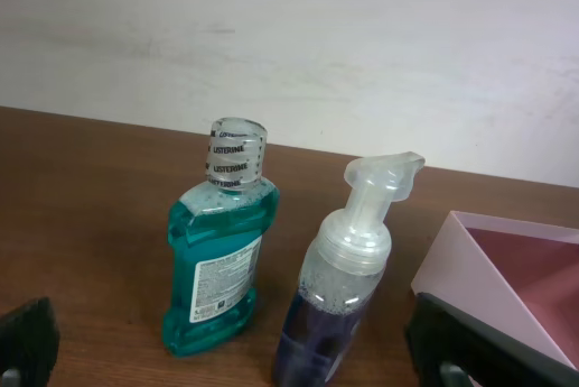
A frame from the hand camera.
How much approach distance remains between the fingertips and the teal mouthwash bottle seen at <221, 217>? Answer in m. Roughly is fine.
0.11
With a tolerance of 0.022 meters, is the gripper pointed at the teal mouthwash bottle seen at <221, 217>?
no
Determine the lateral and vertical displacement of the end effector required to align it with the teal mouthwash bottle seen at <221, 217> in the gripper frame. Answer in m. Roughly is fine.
left by 0.01 / down by 0.03
